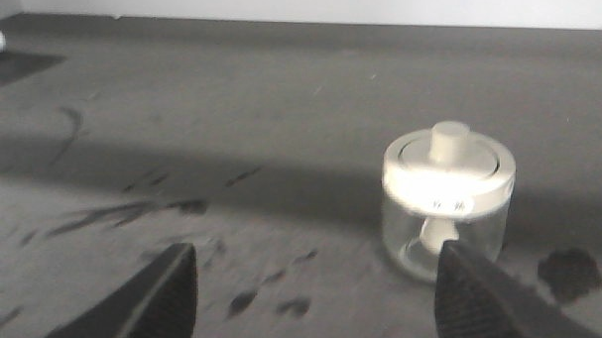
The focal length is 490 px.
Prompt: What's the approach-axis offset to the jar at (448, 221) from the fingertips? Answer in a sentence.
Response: In the pointing direction, the distance still to close between the jaws and the jar at (448, 221) is 0.162 m.

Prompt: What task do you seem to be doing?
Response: Reaching toward a lidded container

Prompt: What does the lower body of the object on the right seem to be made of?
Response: Clear plastic or glass

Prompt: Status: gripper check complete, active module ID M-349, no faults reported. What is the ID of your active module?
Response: The active module ID is M-349.

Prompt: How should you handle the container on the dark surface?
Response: Grip it gently around its sides and keep it upright so it doesn't tip or crack.

